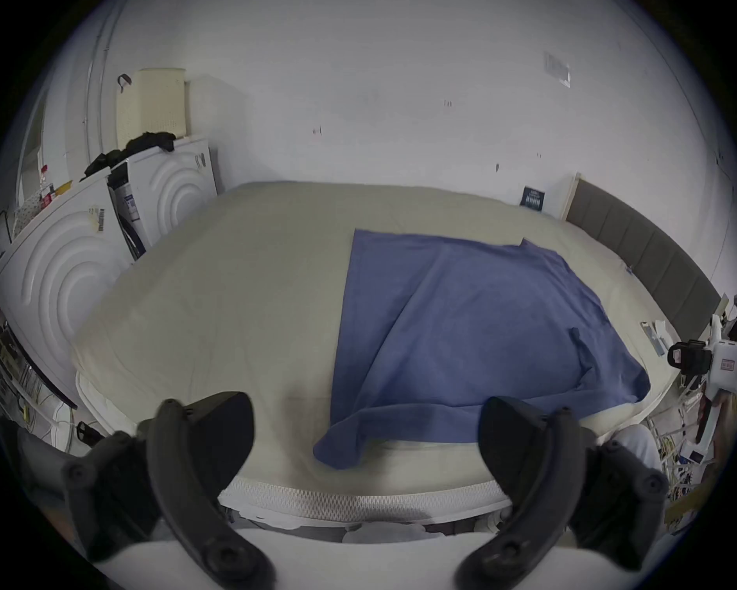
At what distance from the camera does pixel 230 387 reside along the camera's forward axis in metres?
0.228

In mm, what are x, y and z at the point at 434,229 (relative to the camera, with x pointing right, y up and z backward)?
(184, 183, -586)

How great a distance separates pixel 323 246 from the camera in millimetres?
480

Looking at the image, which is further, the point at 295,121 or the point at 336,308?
the point at 295,121

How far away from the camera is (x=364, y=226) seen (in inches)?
22.42

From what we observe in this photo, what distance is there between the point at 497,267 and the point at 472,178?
0.885 metres

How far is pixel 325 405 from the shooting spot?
22.9 centimetres

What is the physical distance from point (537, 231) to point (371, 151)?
33.69 inches

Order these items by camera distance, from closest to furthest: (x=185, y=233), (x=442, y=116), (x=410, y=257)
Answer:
(x=410, y=257), (x=185, y=233), (x=442, y=116)

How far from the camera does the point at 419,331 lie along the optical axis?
303 millimetres

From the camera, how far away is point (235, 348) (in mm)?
273

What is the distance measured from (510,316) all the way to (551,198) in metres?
1.318

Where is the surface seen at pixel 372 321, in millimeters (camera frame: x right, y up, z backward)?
(5, -38, -322)

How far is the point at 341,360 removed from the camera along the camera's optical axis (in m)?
0.272

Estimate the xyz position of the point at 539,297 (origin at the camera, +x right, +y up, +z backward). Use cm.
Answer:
(34.6, -0.4, -36.3)

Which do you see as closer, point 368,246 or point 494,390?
point 494,390

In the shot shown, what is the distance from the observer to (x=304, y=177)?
105.9 centimetres

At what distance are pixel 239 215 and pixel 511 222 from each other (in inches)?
39.74

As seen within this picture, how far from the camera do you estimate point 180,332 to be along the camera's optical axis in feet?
0.912

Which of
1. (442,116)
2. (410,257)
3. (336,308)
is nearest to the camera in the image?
(336,308)

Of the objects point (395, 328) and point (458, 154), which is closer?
point (395, 328)

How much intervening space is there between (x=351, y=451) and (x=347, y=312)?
0.203m

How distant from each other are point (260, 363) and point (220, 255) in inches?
13.27
